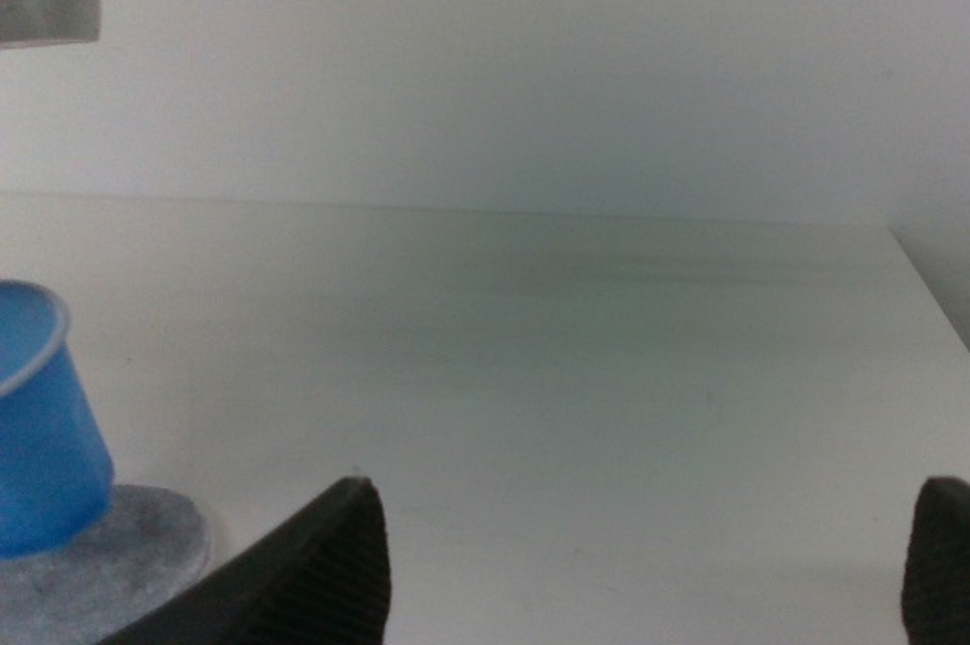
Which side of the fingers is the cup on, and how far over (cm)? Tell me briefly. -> Something like 20.5 centimeters to the left.
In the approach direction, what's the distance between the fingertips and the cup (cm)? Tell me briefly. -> Around 17.1 centimeters forward.
